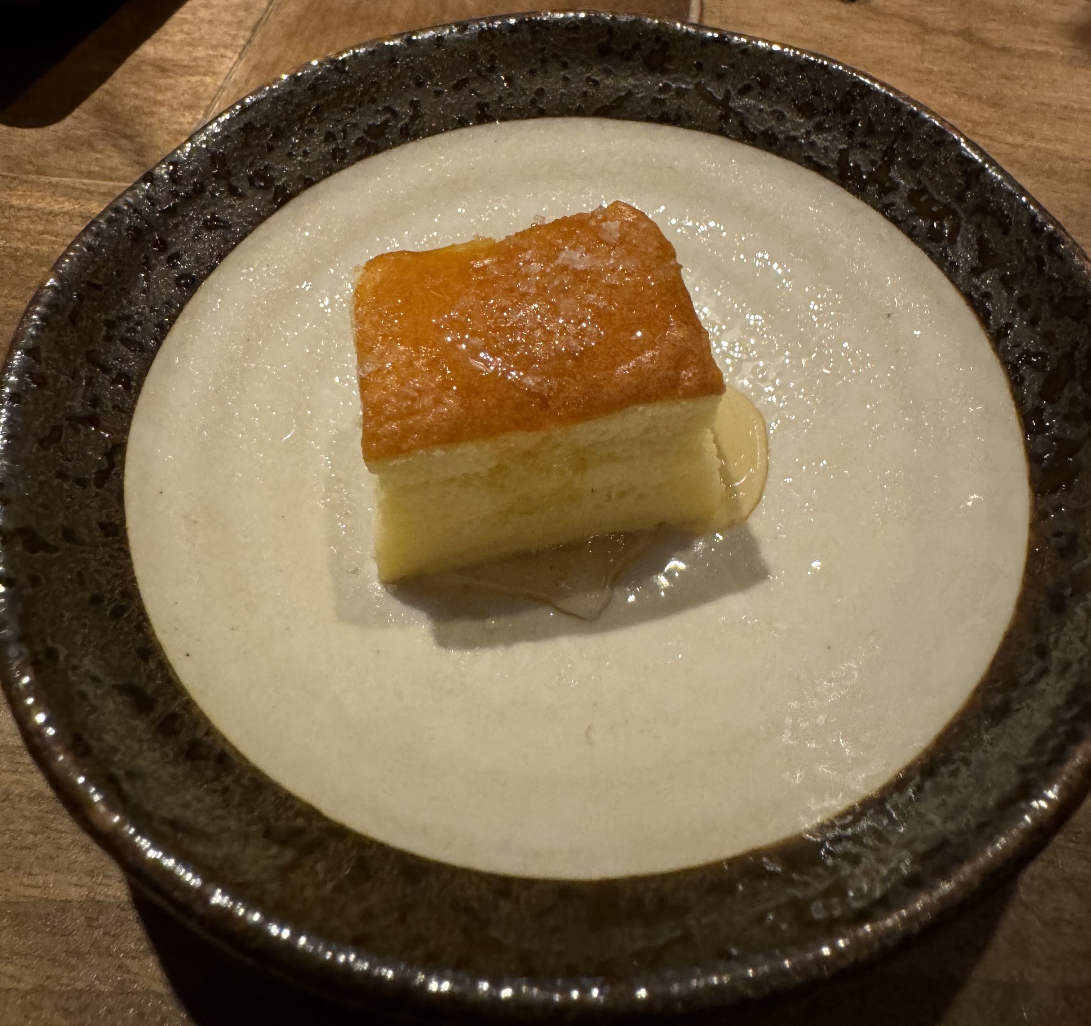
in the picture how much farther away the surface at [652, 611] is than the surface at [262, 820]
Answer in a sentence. The additional distance from the camera to the surface at [652, 611], beyond the surface at [262, 820], is 2.4 cm.
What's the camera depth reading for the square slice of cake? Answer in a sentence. The estimated depth of the square slice of cake from the camera is 15.0 cm.
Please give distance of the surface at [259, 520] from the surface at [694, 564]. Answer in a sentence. The surface at [259, 520] and the surface at [694, 564] are 6.2 cm apart.
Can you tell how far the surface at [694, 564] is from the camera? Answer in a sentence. The distance between the lens and the surface at [694, 564] is 16.7 cm.
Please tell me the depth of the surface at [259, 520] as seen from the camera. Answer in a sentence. Relative to the camera, the surface at [259, 520] sits at a depth of 16.6 cm.
